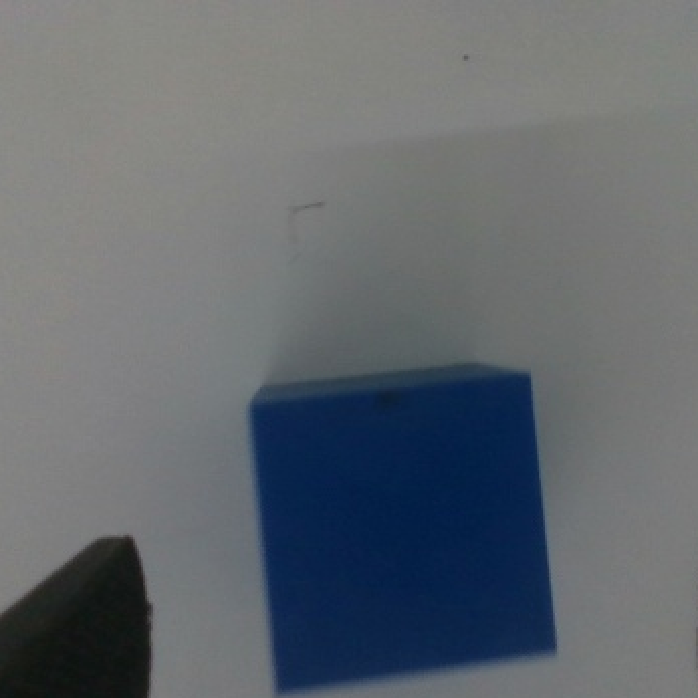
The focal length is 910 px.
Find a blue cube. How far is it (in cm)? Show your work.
Pixel: (394, 452)
Endpoints: (264, 540), (541, 512)
Size in pixels = √((541 − 264)² + (540 − 512)²) = 278 px
Real size ≈ 5.2 cm
Distance from the camera = focal length × real size / size in pixels = 910 × 5.2 / 278 = 17.0 cm
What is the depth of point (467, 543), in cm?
16.9
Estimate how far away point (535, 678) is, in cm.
22.1
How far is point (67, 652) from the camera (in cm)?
9.6
